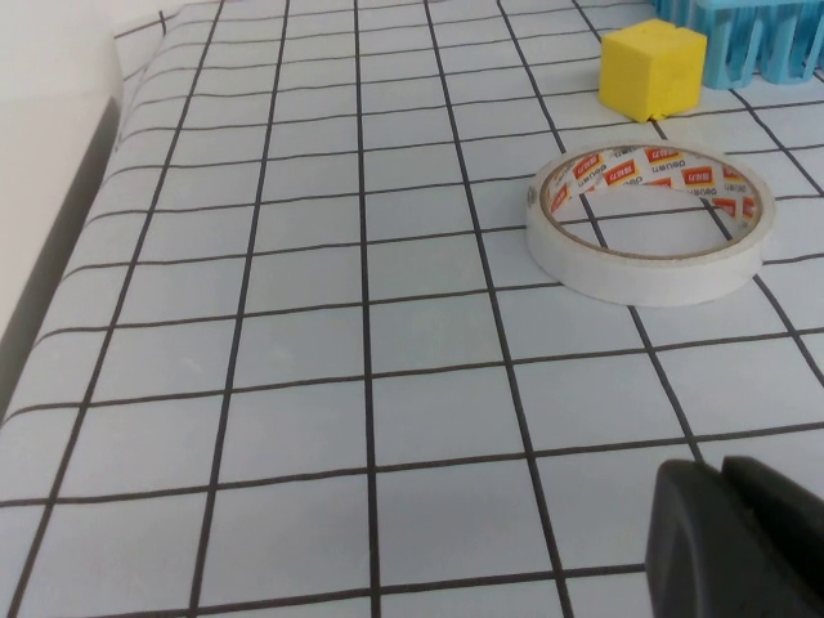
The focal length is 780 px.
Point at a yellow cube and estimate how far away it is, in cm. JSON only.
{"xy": [653, 67], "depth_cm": 41.7}
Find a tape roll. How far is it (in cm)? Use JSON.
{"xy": [650, 219], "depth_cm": 36.4}
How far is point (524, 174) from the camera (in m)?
0.40
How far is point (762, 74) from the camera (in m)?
0.47
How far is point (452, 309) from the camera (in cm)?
32.2
